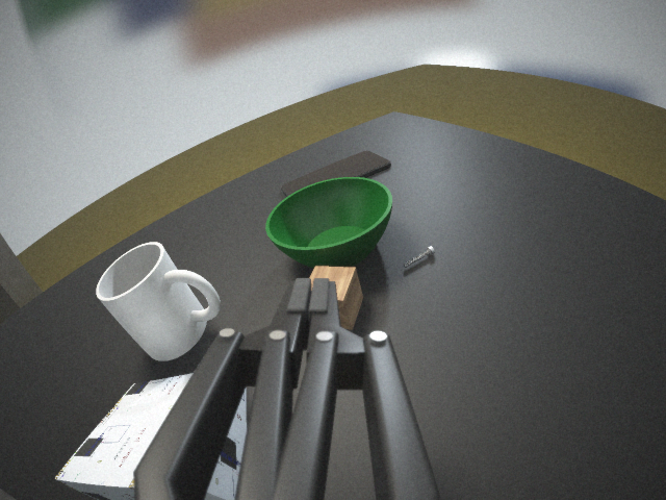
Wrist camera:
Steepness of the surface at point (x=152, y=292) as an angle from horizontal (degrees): 90
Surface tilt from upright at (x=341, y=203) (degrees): 30
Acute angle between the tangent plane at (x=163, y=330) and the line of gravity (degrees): 0
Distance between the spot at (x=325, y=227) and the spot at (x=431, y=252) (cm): 12.1
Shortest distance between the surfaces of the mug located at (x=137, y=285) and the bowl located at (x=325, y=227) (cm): 6.4
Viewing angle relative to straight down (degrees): 53
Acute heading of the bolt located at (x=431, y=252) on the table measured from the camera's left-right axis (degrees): 26
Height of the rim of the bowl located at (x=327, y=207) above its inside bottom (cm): 4.4
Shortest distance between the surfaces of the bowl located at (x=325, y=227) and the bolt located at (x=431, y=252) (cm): 2.9
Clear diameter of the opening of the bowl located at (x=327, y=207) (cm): 11.3
